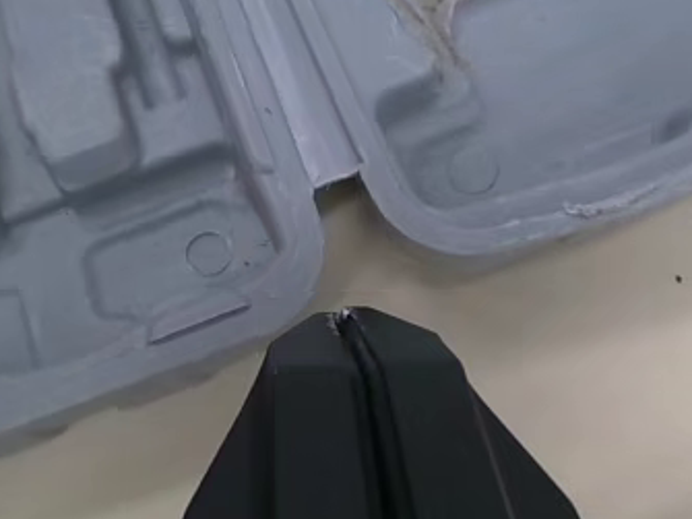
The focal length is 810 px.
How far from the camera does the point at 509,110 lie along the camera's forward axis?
147 millimetres

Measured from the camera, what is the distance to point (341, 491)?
0.063 metres

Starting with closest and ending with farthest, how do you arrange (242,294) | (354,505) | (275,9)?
1. (354,505)
2. (242,294)
3. (275,9)

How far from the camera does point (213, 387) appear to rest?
0.130 m

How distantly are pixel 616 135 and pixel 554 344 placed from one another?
39mm

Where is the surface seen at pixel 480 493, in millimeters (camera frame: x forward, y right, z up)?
(65, 10, -18)

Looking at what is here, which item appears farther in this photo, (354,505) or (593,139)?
(593,139)

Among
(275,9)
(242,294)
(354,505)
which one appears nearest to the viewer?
(354,505)

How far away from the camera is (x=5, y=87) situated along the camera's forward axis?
0.485 ft

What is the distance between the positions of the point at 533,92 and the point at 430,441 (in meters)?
0.095

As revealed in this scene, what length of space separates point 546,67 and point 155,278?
0.258 ft

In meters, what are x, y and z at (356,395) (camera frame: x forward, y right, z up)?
(0.073, 0.001, -0.012)

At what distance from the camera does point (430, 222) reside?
126 millimetres

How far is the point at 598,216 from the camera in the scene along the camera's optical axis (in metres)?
0.128

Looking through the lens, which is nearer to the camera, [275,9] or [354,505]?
[354,505]

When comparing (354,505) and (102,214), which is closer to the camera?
(354,505)

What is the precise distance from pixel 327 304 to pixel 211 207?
2.6 cm

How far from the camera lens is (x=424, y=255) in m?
0.137

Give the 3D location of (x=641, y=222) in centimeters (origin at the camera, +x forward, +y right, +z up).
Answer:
(14.0, 4.8, 0.6)

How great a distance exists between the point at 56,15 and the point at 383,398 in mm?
106

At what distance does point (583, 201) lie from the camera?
0.129m

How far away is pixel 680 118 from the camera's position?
0.144 meters

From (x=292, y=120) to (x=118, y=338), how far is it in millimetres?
46
